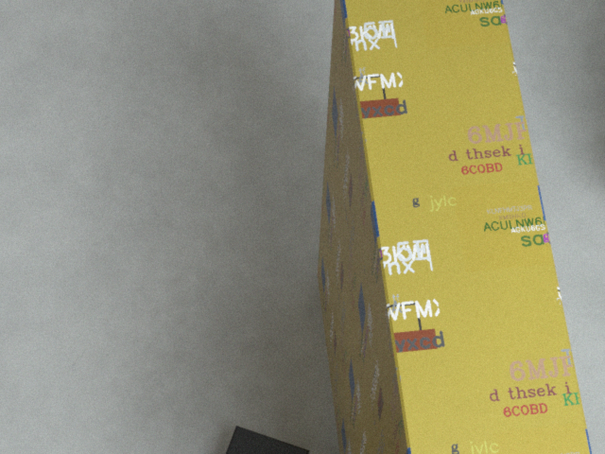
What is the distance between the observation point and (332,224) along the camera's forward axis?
2.082 ft

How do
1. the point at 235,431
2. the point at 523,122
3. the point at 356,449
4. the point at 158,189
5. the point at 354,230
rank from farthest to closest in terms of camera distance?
the point at 158,189 > the point at 235,431 > the point at 356,449 > the point at 354,230 > the point at 523,122

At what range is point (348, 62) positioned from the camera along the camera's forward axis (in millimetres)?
503

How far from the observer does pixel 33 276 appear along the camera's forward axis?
758 mm

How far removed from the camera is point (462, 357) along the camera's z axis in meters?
0.450

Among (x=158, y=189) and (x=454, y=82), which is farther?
(x=158, y=189)

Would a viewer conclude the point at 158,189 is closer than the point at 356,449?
No

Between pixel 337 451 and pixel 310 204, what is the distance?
0.132 m

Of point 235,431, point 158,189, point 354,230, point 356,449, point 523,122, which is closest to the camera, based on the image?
point 523,122

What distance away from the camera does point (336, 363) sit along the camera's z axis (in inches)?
27.14

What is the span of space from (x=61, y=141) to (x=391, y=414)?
36.8cm

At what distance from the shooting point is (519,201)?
47.1 cm

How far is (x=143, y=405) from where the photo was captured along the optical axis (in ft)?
2.397

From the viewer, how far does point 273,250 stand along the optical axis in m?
0.766

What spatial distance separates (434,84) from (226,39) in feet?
1.129

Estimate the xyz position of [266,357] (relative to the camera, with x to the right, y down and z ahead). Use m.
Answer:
(-0.018, 0.064, 0.742)

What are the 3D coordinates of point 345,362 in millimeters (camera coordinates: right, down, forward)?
(18, 57, 635)

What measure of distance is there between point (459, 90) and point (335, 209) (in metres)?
0.136

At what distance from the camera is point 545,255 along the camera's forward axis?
0.464m

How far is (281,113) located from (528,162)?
335mm

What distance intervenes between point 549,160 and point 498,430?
0.369 m

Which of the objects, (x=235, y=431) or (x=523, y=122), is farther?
(x=235, y=431)

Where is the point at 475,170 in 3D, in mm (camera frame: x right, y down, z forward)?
(55, -18, 476)
